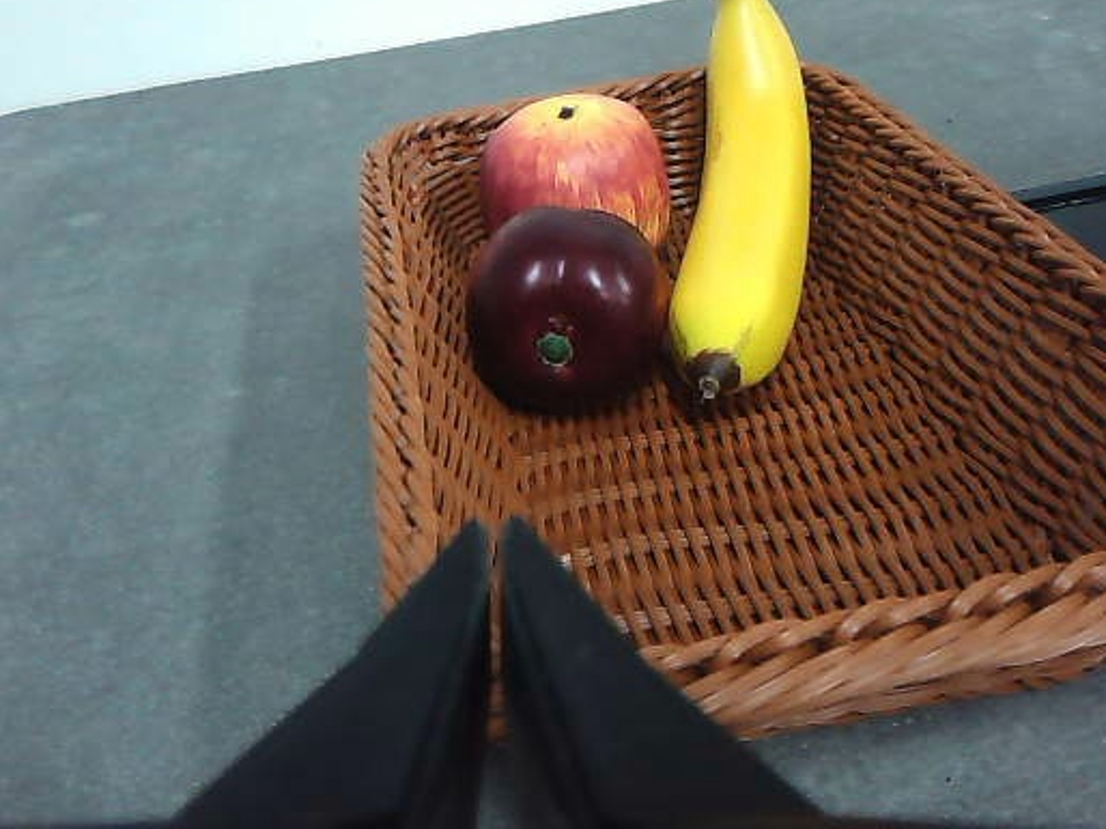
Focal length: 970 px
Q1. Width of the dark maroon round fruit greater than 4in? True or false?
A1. false

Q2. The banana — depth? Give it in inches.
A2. 11.4

